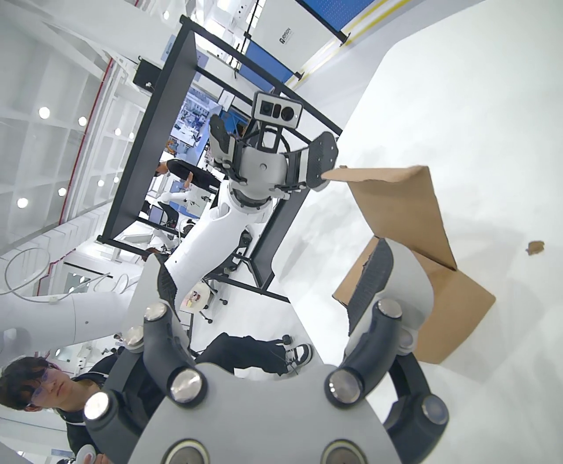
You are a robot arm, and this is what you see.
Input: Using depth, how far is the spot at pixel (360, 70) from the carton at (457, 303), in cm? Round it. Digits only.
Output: 230
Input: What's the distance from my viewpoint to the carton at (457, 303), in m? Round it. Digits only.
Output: 0.16
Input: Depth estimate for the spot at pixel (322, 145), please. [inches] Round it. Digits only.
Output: 9
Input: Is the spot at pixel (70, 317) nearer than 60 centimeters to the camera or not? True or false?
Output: true
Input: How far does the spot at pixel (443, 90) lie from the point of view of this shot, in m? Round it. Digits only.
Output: 0.29
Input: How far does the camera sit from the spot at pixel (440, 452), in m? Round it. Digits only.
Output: 0.16
